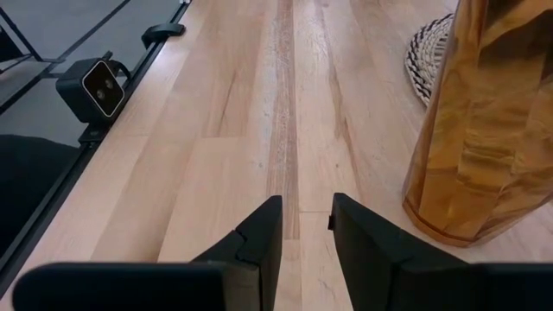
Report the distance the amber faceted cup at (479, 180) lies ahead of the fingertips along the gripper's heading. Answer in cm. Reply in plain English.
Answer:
3.0 cm or so.
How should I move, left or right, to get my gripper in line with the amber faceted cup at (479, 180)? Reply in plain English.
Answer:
right
